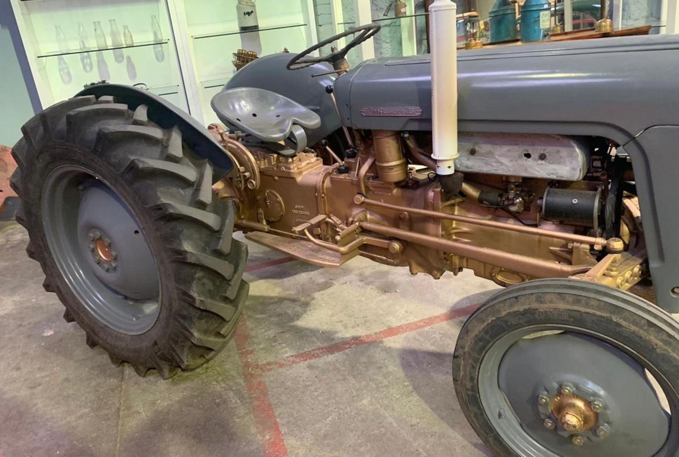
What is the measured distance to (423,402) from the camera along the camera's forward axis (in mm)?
1754

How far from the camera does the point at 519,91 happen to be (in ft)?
4.42

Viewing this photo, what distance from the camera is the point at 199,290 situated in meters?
1.67

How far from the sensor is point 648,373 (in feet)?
4.00

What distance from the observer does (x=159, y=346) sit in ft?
6.01

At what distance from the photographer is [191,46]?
175 inches

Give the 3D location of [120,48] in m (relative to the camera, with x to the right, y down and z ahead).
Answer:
(-1.90, -1.57, 4.40)

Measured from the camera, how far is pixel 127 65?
14.7 feet

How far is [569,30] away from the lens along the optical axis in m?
3.54

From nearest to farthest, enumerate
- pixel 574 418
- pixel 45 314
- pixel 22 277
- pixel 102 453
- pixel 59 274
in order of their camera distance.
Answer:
pixel 574 418, pixel 102 453, pixel 59 274, pixel 45 314, pixel 22 277

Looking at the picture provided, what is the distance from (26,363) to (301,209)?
4.40ft

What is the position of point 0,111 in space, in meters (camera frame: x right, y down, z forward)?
(-2.94, -1.02, 4.41)

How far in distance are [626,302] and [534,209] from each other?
51 centimetres

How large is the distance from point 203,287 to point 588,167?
1256 millimetres

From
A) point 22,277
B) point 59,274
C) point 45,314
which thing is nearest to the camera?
point 59,274

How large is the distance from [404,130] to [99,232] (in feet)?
4.11

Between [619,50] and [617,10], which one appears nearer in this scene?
[619,50]

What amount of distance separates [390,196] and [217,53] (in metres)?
3.42

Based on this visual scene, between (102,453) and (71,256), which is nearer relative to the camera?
(102,453)

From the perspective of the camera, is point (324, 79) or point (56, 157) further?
point (324, 79)

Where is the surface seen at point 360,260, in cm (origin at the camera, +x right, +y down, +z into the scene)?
(13, 19, 296)

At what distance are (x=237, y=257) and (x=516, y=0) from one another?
2.96m

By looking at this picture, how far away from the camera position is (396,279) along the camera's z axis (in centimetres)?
267
